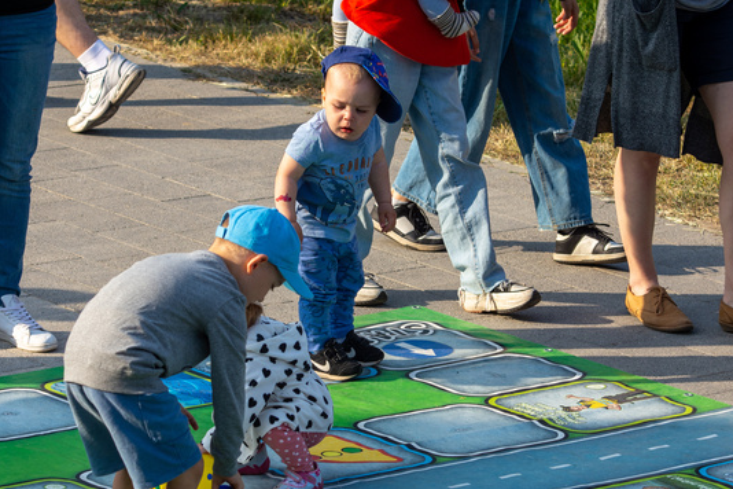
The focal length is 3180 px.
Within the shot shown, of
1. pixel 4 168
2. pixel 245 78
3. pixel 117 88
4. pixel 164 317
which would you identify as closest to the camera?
pixel 164 317

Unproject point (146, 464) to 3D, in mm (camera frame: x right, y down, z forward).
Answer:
(-521, 521, 7499)

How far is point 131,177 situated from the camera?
50.8 feet

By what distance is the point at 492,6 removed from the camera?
13.3 m

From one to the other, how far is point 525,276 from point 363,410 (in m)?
3.08

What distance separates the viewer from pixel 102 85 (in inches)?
655

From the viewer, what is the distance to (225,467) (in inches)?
305

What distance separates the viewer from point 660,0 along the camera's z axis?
1199 centimetres

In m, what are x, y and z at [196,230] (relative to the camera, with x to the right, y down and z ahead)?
(-0.74, -0.06, 13.90)

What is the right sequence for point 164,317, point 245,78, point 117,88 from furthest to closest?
1. point 245,78
2. point 117,88
3. point 164,317

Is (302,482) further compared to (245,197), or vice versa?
(245,197)

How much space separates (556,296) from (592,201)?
2279mm

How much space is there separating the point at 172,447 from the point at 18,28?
12.3 feet

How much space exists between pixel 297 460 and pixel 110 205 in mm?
5667

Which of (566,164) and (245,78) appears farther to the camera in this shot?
(245,78)

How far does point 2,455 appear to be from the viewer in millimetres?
9551

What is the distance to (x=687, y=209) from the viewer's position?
15508 mm

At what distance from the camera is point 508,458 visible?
983cm

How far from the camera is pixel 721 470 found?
382 inches

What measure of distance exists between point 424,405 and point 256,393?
179 centimetres

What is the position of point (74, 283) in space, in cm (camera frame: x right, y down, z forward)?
(-116, 16, 1261)

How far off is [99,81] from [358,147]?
6.11m

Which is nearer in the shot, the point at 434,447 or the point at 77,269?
the point at 434,447
